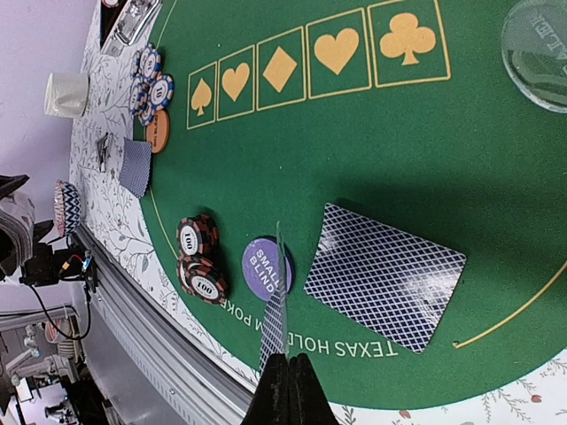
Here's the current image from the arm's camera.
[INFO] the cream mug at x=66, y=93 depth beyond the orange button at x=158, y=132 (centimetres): 16.8
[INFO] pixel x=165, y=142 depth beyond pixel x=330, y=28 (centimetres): 12.1
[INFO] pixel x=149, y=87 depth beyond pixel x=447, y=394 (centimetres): 16.6
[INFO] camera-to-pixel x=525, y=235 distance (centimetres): 11.1
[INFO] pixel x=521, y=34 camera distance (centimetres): 9.8
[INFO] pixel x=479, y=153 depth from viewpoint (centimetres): 12.4
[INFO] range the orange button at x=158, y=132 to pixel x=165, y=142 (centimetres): 1.8
